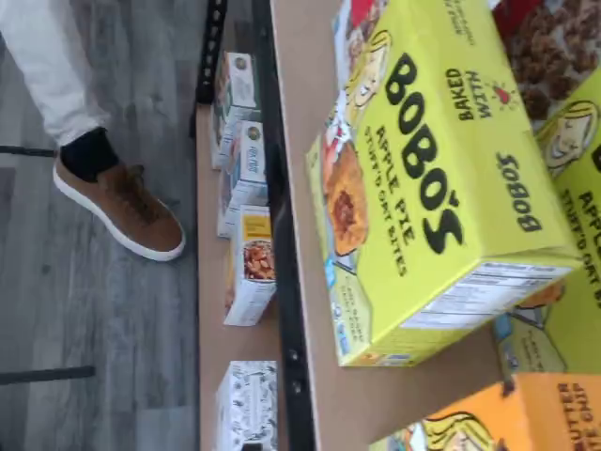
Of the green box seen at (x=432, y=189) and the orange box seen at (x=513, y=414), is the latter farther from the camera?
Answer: no
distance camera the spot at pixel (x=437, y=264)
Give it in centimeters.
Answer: 24.0 centimeters
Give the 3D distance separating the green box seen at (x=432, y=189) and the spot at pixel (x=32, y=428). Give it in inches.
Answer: 35.9 inches
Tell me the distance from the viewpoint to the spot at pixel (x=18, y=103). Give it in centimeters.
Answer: 122.8 centimeters
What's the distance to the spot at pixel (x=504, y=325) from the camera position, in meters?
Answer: 0.361 meters
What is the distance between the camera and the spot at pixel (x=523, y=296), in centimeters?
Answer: 25.3 centimeters
